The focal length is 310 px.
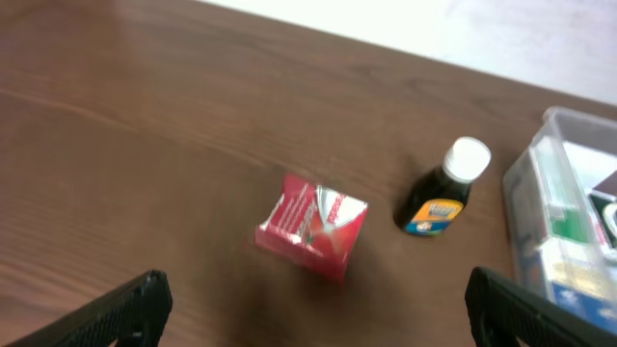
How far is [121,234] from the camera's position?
282 millimetres

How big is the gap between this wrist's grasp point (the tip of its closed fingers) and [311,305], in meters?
0.18

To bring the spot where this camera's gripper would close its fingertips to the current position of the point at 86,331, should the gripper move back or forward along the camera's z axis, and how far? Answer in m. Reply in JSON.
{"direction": "back", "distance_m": 0.033}

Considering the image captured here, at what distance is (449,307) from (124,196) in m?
0.32

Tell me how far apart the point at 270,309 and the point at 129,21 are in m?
0.53

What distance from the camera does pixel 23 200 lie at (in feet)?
0.96

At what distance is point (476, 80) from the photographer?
540 millimetres

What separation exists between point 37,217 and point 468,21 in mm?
631

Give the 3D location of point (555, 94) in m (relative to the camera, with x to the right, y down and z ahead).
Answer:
(0.428, -0.138, 0.541)

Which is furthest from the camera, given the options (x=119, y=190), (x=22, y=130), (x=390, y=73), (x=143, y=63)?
(x=390, y=73)

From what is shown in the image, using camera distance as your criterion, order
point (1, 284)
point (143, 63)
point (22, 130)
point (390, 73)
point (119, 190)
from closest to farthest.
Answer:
point (1, 284) < point (119, 190) < point (22, 130) < point (143, 63) < point (390, 73)

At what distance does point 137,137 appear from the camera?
0.36m

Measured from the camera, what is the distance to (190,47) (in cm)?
49.6

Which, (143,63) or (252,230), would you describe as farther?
(143,63)

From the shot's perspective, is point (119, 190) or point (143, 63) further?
point (143, 63)

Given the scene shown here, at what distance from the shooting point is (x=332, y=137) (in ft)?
1.31

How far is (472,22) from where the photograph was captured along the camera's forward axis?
1.679ft

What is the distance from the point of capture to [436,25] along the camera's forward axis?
527 millimetres

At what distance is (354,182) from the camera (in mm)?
356

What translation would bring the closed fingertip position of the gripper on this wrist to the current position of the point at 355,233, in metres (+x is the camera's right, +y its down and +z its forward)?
(0.040, 0.019, 0.180)

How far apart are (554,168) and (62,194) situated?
482mm

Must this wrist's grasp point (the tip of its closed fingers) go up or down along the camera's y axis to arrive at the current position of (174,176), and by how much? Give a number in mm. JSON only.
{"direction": "up", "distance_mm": 31}

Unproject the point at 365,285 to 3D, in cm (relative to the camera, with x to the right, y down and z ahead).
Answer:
(4.9, 10.0, 27.9)

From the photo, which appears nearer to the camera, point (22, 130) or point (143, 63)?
point (22, 130)

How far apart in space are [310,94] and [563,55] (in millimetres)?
432

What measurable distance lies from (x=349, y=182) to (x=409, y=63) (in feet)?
1.02

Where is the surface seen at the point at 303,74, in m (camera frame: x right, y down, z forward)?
(-0.012, -0.154, 0.486)
